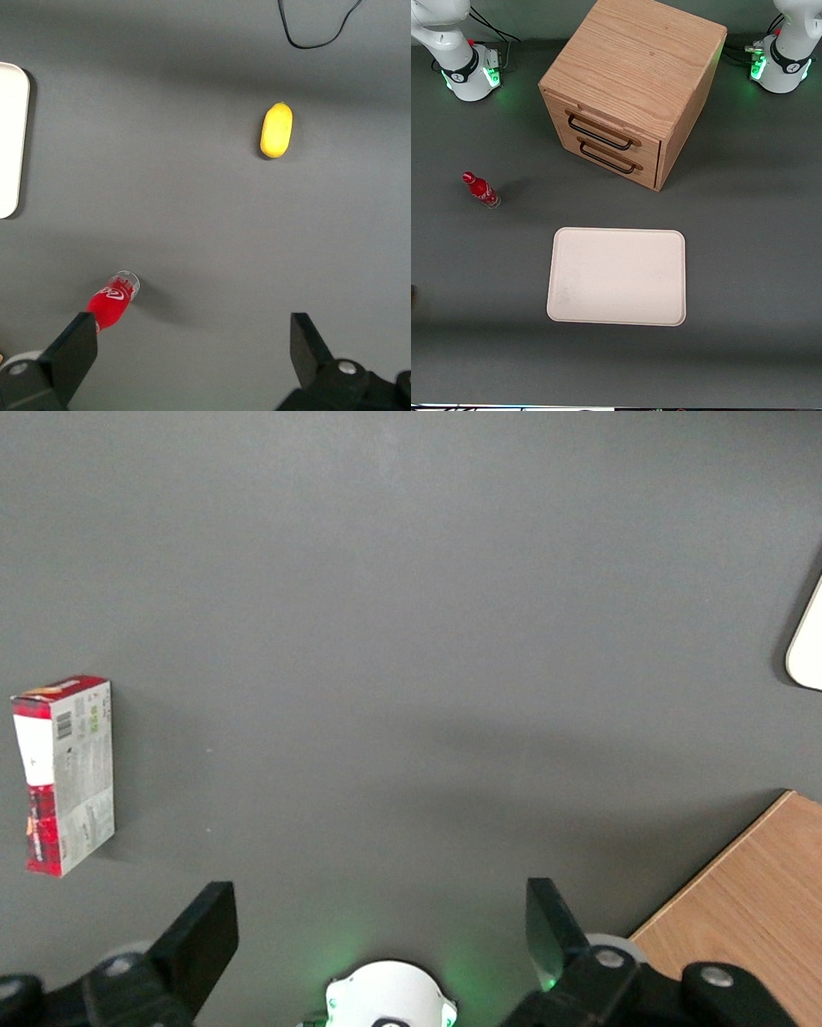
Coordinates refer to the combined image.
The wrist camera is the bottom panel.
Before I pick it up, is the red cookie box located at column 65, row 773 wider than 2.3 inches?
yes
In the real world, how long is the red cookie box located at column 65, row 773?
I'd say 8.6 inches.
How far is the red cookie box located at column 65, row 773 from where the picture was taken?
I'd say 21.4 inches.
